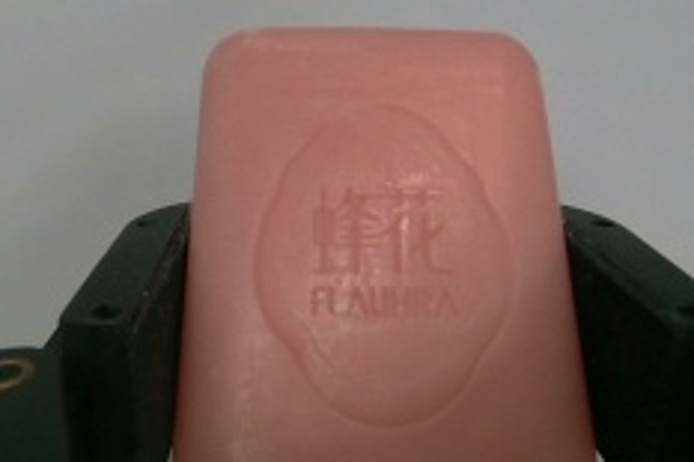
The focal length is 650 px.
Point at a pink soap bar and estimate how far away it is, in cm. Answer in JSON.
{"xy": [382, 430], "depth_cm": 7.3}
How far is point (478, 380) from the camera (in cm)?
7.5
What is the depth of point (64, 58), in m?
0.18
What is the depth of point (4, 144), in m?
0.17
